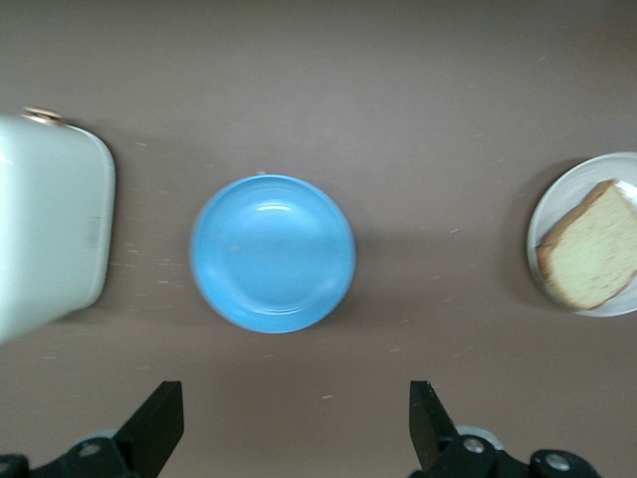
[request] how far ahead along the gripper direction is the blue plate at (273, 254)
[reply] 0.333 m
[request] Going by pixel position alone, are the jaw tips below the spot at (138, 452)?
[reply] No
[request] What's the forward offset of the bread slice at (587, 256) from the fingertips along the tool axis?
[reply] 0.296 m
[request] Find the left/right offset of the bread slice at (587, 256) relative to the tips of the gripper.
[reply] Right 0.327 m
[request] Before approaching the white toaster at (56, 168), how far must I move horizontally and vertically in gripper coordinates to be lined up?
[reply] Left 0.255 m; up 0.117 m
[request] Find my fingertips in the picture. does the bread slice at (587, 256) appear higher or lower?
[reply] Higher
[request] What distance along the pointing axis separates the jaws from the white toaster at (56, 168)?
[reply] 0.227 m
